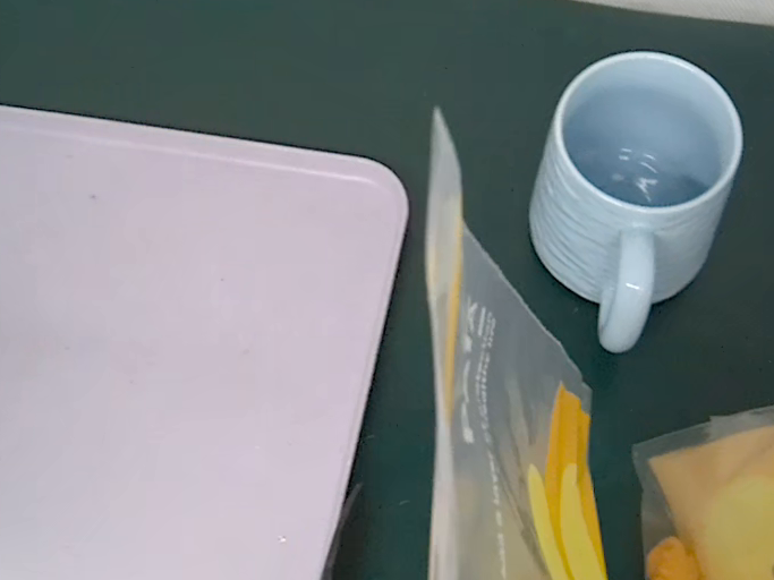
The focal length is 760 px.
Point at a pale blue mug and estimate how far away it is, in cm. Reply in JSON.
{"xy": [638, 169], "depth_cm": 42.1}
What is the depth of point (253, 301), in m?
0.44
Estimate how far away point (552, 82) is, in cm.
50.9
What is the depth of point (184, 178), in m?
0.48
